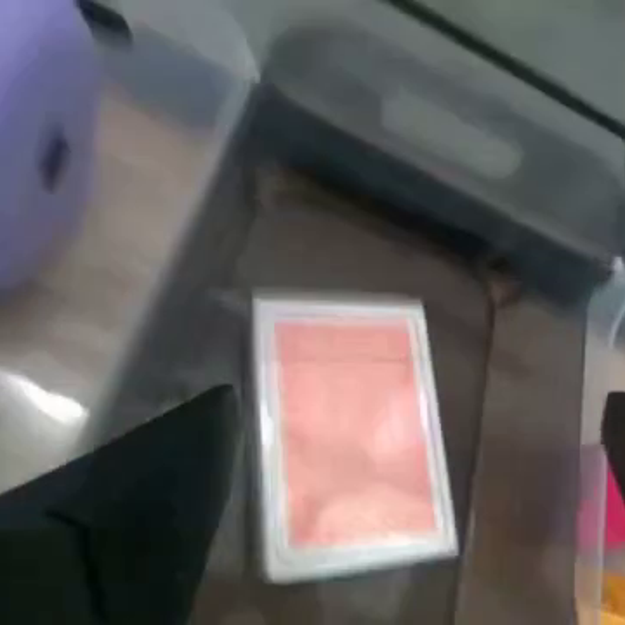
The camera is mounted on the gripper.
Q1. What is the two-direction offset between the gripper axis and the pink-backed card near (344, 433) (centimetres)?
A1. left 2.0 centimetres, down 5.0 centimetres

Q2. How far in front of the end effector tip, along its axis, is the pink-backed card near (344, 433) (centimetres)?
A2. 7.1 centimetres

